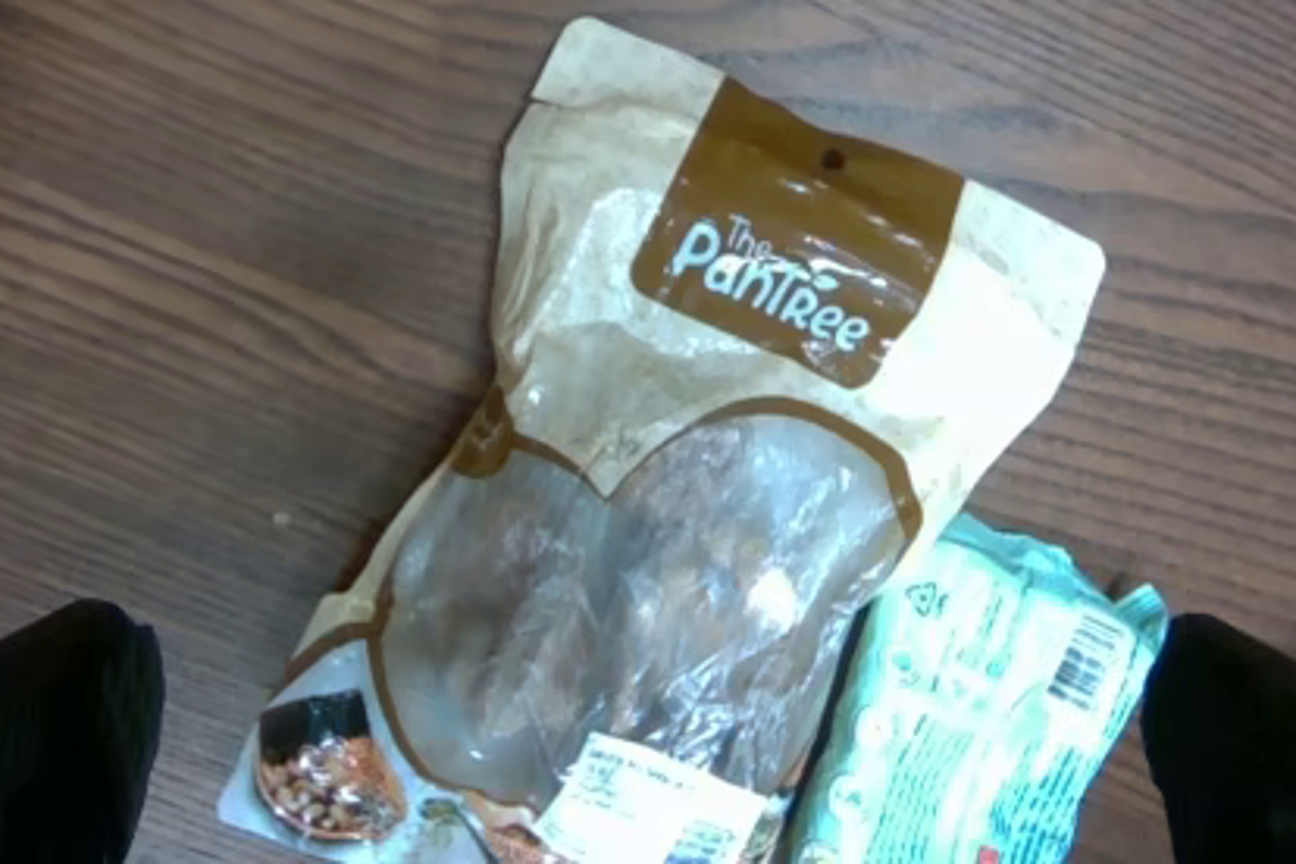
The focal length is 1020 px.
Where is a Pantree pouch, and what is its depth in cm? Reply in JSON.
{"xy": [793, 311], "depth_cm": 25.2}
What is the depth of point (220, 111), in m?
0.27
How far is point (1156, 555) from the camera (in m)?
0.29
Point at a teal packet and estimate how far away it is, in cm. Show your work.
Position in the image: (1000, 665)
Edges: (849, 676), (1096, 766)
Span in the image = √((1096 − 849)² + (766 − 676)²) = 263 px
Physical span ≈ 7.1 cm
Distance from the camera = focal length × physical span ÷ span in the image = 1020 × 7.1 ÷ 263 = 27.5 cm
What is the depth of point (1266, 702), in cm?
7.8
